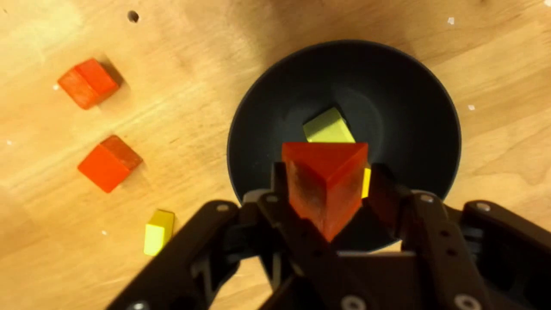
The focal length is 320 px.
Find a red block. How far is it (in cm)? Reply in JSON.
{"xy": [326, 157], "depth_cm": 15.5}
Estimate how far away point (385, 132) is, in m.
0.285
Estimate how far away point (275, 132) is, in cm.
28.9
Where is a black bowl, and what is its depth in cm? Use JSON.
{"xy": [413, 107], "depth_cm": 25.1}
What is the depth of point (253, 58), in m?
0.274
